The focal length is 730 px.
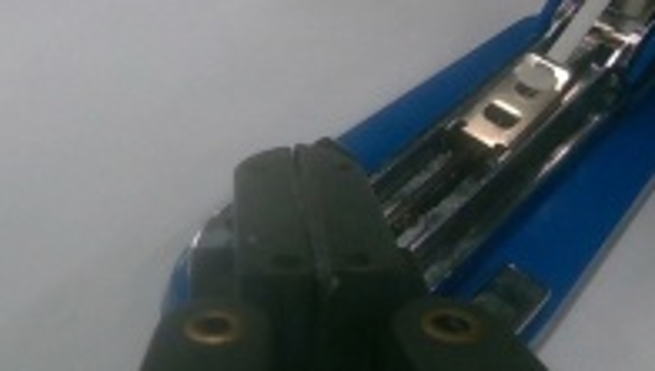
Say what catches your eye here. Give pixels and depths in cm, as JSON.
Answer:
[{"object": "blue stapler", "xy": [586, 118], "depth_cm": 15.6}]

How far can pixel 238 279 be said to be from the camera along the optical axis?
3.28 inches

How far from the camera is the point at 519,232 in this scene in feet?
0.479

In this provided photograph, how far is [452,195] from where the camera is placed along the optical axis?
0.396 ft

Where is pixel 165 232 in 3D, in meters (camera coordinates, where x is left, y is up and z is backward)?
(0.035, -0.010, -0.151)

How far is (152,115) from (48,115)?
0.083ft

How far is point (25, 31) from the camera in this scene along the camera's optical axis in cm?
18.9

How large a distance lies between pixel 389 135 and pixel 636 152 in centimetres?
5.4

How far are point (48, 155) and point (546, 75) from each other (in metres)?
0.109

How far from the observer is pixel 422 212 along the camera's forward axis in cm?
11.0

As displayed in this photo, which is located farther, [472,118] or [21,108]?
[21,108]

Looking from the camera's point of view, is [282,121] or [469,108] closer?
[469,108]

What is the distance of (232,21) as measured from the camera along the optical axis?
0.662 ft

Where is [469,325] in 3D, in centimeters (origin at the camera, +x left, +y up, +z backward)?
(-1.4, -1.4, -7.6)

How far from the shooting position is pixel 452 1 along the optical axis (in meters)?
0.220

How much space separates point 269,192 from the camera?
0.318ft

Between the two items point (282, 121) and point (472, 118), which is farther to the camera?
point (282, 121)

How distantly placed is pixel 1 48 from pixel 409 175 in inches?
4.81
